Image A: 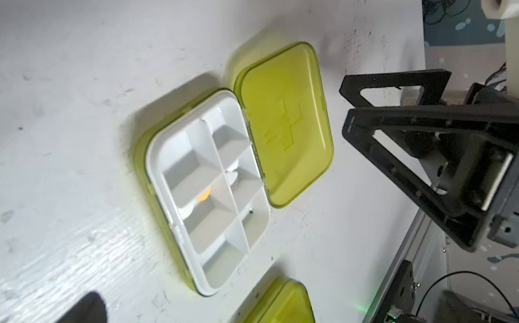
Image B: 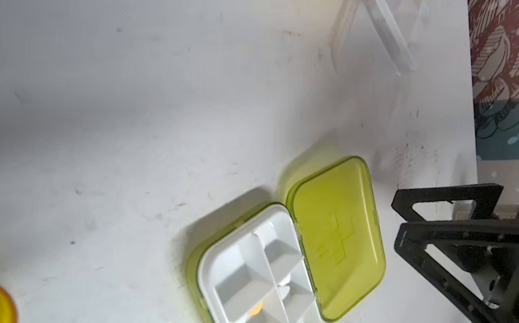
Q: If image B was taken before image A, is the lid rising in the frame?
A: yes
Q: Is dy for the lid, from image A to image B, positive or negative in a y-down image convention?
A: positive
